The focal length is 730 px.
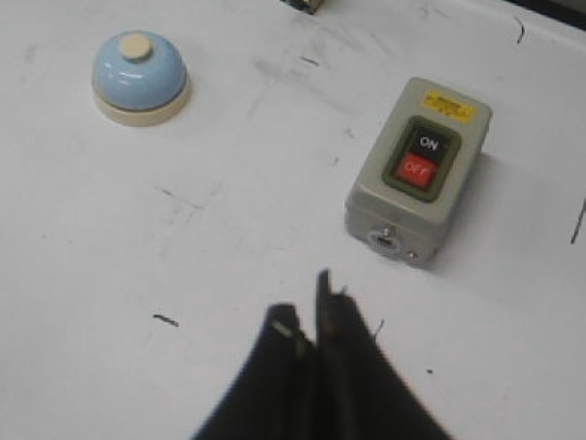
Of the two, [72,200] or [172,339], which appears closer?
[172,339]

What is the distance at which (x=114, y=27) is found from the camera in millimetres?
511

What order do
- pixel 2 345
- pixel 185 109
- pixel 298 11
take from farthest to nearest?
pixel 298 11
pixel 185 109
pixel 2 345

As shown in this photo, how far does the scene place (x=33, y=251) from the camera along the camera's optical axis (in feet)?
1.387

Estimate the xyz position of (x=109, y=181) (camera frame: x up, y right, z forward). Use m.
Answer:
(0.024, -0.112, 0.449)

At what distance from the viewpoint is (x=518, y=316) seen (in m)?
0.426

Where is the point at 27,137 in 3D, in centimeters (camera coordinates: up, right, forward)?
(5.2, -16.6, 46.0)

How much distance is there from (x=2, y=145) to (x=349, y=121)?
22.1 cm

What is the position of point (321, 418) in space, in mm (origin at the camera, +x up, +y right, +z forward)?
(-26, 4, 101)

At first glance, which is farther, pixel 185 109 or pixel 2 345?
pixel 185 109

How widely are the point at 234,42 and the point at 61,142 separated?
0.139 meters

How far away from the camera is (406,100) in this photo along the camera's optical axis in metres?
0.435

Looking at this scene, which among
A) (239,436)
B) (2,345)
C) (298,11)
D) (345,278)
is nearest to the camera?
(239,436)

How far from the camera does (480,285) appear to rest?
434 millimetres

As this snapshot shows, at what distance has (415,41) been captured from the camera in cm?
52.6

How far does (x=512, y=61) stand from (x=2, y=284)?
368 millimetres

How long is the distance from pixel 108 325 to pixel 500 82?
309 millimetres

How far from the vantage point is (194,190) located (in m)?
0.451

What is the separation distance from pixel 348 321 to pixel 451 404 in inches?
12.40

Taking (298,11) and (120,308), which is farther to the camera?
(298,11)

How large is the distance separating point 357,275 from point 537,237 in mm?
117

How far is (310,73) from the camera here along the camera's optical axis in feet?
1.654

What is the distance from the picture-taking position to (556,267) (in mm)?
444
